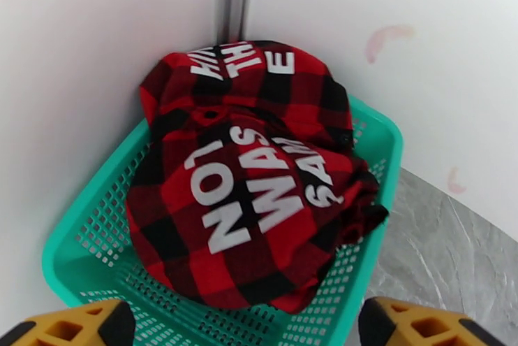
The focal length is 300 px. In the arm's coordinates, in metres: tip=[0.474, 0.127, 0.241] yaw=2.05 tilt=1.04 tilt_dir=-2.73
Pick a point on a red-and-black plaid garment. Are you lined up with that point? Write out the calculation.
Red-and-black plaid garment: pixel (248, 198)
Going straight down, the gripper lands at: (226, 329)
Error right in the image ≈ 0.010 m
Error up in the image ≈ 0.097 m
Image right, in the arm's axes = (cos(yaw), sin(yaw)) = (cos(2.05), sin(2.05)) = (-0.461, 0.887)
Image up, in the arm's axes = (-sin(yaw), cos(yaw)) = (-0.887, -0.461)
Move = error right * image right + error up * image up = 0.010 * (-0.461, 0.887) + 0.097 * (-0.887, -0.461) = (-0.091, -0.036) m
Target = tip + move = (0.474, 0.127) + (-0.091, -0.036) = (0.383, 0.091) m
Distance to move = sqrt((-0.091)^2 + (-0.036)^2) = 0.098 m
Lined up (within 0.02 m)? 0.098 >= 0.02, so no
